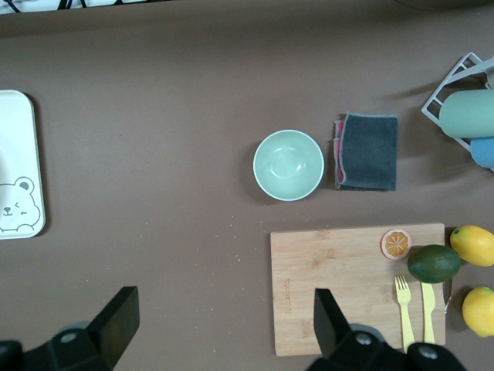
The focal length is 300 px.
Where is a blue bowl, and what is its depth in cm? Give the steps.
Location: (289, 161)
Edge pixels: (253, 165), (323, 165)
Size in the image = 323 - 253 = 70 px
Real size ≈ 11.9 cm
Depth = focal length · real size / size in the image = 300 · 11.9 / 70 = 51.0 cm
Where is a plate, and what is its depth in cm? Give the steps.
Location: (21, 191)
Edge pixels: (22, 93), (22, 237)
Size in the image = 237 - 93 = 144 px
Real size ≈ 26.1 cm
Depth = focal length · real size / size in the image = 300 · 26.1 / 144 = 54.4 cm
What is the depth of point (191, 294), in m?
0.568
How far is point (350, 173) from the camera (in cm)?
52.7
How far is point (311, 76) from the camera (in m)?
0.549
